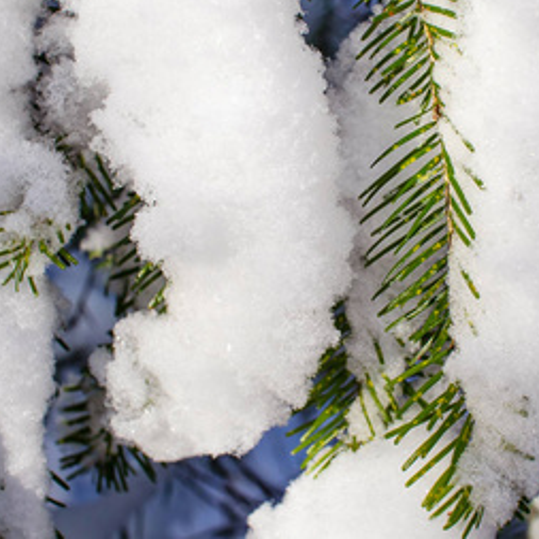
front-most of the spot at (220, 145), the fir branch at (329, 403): the spot at (220, 145)
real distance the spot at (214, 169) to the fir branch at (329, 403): 10cm
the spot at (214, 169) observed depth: 23cm
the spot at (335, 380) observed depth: 27cm
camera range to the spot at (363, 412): 27cm
